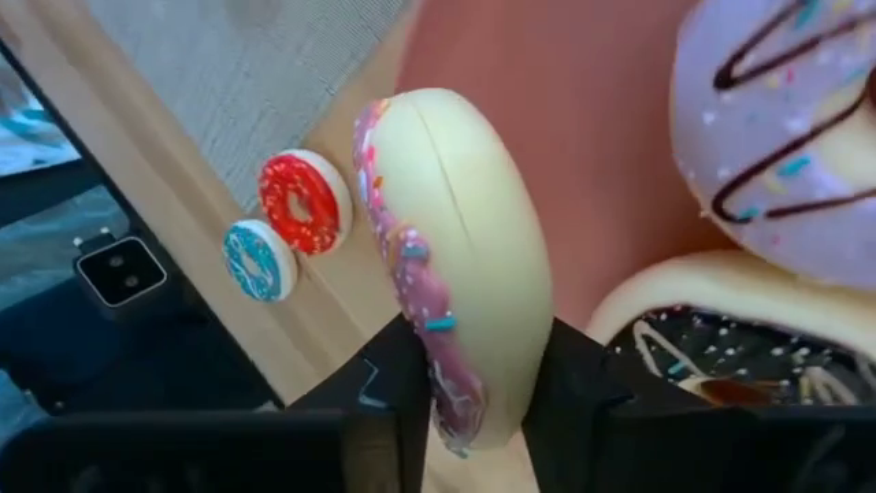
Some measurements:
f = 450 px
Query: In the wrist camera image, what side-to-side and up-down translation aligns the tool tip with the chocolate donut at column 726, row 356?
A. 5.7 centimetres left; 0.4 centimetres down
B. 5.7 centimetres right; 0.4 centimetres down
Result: B
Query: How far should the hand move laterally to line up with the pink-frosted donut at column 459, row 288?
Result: 0.6 centimetres left
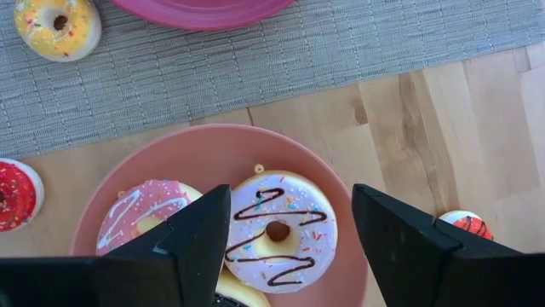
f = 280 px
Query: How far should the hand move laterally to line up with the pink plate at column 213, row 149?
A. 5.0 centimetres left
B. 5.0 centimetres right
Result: A
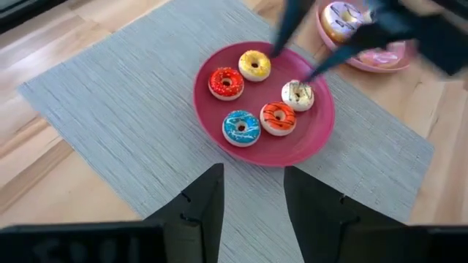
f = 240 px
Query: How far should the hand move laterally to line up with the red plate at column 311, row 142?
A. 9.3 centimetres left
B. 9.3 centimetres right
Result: B
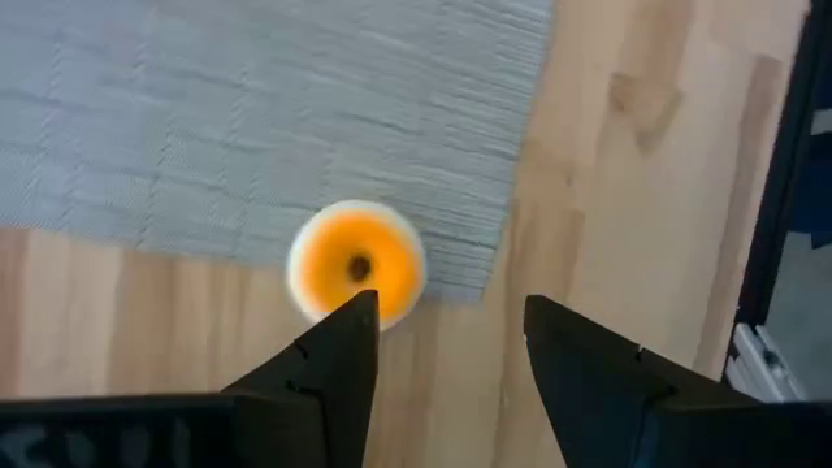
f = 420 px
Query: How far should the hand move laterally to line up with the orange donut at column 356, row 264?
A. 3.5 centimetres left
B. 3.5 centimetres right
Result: A
